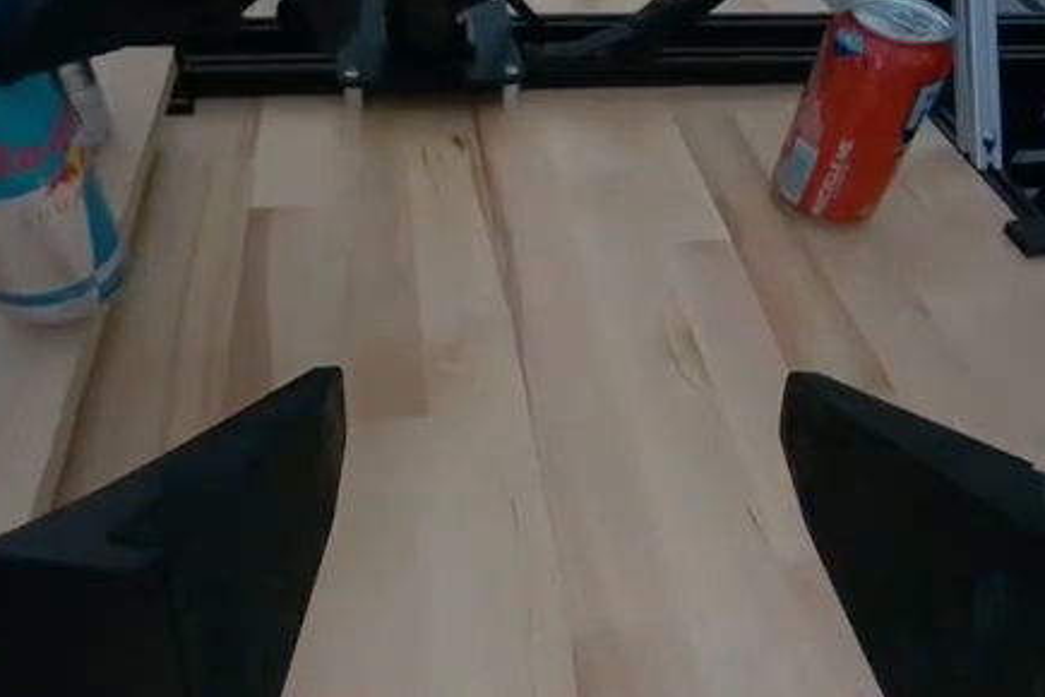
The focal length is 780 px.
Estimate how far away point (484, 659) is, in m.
0.28
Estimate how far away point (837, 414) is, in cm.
9.3
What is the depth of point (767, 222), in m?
0.47
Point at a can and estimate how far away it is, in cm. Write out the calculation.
Pixel: (885, 46)
Opposite edges: (808, 82), (914, 129)
Span in pixels = sqrt((914 - 808)^2 + (129 - 82)^2) = 116 px
Physical span: about 6.1 cm
Depth = focal length * physical span / span in pixels = 780 * 6.1 / 116 = 41.0 cm
